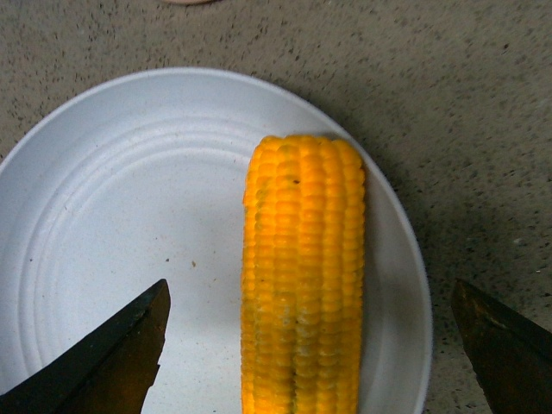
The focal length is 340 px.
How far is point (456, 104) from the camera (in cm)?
16.3
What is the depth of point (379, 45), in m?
0.17
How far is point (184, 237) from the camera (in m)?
0.17
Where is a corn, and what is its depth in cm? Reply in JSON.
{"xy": [304, 196], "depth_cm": 11.7}
